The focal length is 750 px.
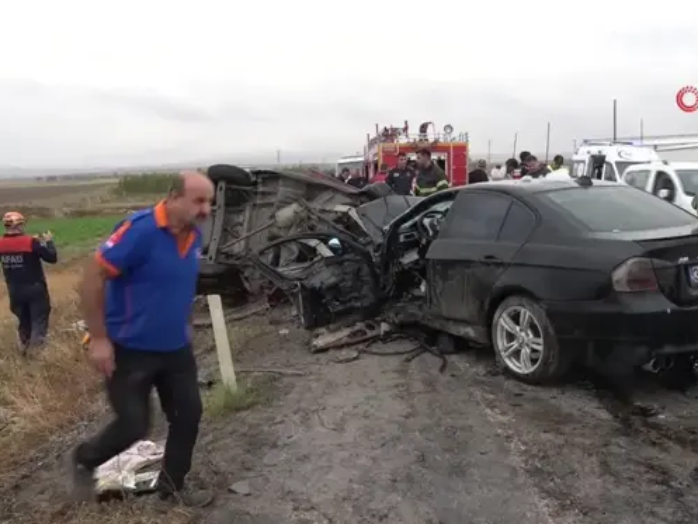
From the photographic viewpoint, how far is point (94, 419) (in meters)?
5.79

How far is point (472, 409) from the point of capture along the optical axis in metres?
4.60

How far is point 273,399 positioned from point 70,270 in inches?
710

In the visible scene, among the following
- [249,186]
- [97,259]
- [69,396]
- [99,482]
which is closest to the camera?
[97,259]

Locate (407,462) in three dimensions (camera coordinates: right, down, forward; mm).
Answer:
(310, 1054, 3901)

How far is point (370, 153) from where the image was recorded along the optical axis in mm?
22246

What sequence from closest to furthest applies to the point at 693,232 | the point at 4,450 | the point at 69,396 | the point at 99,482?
the point at 99,482, the point at 693,232, the point at 4,450, the point at 69,396

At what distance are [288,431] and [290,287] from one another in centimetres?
226

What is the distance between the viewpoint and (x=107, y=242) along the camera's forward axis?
325 cm

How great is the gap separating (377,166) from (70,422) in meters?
15.0

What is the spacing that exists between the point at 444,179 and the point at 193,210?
6899mm

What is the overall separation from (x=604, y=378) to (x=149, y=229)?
3238 millimetres

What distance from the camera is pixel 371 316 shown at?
6.42m

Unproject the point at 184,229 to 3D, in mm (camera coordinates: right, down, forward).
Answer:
(-725, -143, 3337)

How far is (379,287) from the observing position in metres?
6.37

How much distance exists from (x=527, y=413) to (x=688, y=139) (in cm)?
3088

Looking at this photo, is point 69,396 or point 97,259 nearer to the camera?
point 97,259

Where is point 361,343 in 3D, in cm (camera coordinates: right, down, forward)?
(11, 69, 632)

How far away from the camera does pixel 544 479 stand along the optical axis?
142 inches

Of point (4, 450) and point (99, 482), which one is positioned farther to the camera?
point (4, 450)

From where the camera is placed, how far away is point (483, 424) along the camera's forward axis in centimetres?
434

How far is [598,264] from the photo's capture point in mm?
4395

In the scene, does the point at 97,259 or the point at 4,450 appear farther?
the point at 4,450
